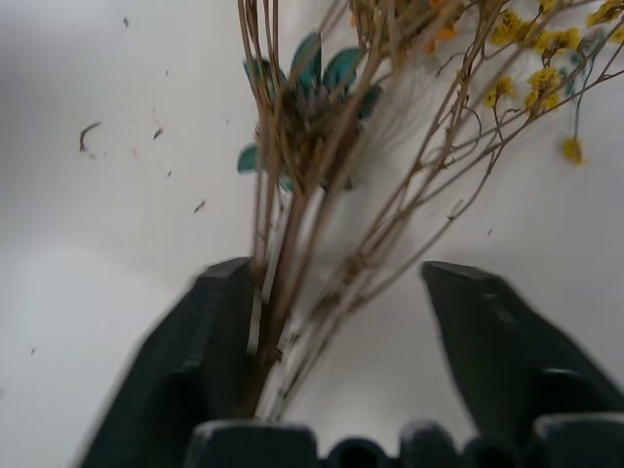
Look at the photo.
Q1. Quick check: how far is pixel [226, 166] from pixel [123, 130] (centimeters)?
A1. 4.0 centimeters

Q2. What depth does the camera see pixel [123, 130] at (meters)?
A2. 0.134 meters

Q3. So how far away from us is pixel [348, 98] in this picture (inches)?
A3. 4.3 inches

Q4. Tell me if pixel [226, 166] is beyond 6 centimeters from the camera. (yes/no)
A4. yes

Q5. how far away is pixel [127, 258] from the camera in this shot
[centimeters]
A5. 12.7 centimeters

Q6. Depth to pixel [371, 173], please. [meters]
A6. 0.124 meters

